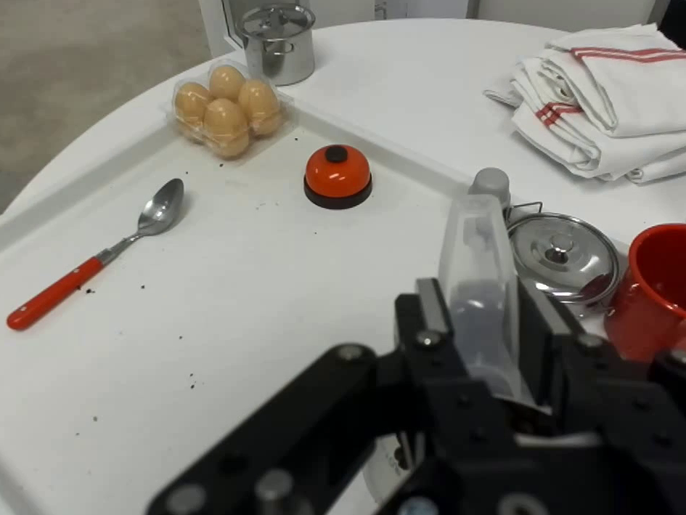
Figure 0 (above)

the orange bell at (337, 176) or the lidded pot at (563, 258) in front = The lidded pot.
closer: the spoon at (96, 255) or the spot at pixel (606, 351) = The spot at pixel (606, 351).
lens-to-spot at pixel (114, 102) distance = 215.6 centimetres.
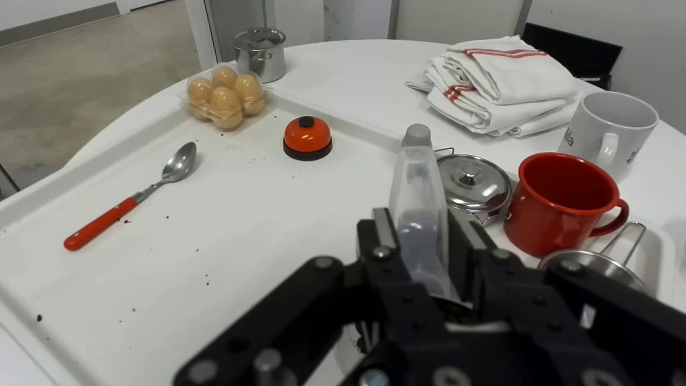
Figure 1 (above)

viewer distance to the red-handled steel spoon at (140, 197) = 48.6 centimetres.
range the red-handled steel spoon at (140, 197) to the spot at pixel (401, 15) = 93.5 centimetres.
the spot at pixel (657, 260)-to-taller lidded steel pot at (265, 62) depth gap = 28.6 centimetres.
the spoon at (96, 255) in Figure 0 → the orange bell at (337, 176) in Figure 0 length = 23.7 centimetres.
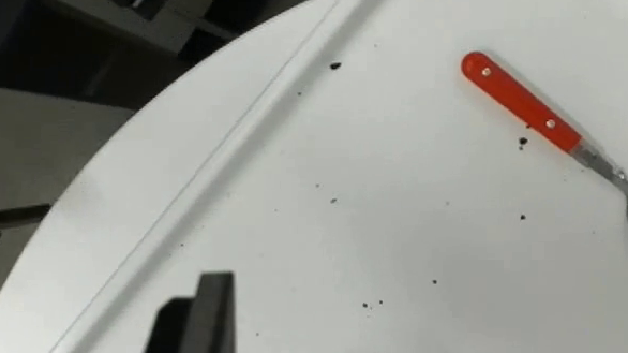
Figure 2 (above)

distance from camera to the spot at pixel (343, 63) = 51.8 centimetres.
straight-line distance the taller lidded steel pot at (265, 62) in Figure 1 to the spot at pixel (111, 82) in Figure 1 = 214.6 centimetres.
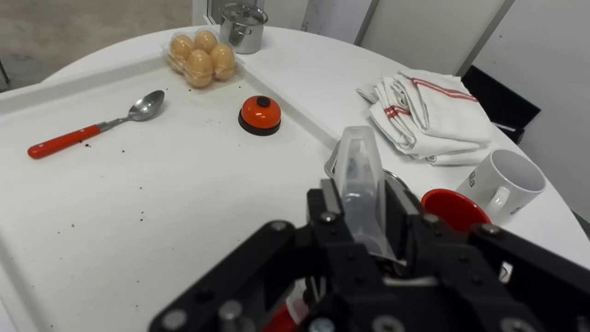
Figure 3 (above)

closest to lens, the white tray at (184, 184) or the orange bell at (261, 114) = The white tray.
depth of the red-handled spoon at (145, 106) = 50.2 centimetres.
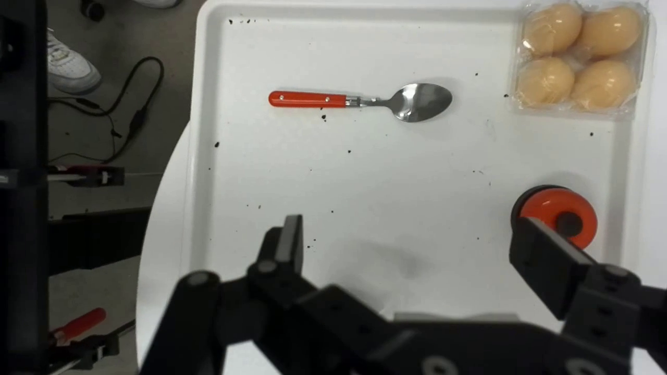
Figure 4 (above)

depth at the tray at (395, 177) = 41.3 centimetres.
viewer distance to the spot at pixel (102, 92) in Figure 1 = 228.7 centimetres.
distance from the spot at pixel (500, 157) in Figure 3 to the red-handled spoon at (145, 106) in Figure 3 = 53.3 centimetres.
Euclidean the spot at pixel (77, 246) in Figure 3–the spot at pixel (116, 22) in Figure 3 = 221.4 centimetres.
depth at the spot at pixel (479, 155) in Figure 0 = 57.8 centimetres.
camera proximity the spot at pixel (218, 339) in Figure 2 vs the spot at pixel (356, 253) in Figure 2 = The spot at pixel (218, 339) in Figure 2.
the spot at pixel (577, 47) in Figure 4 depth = 32.9 centimetres.
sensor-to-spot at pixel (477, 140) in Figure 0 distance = 59.6 centimetres.
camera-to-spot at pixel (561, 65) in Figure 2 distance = 49.9 centimetres.
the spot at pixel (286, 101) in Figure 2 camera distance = 51.6 centimetres.
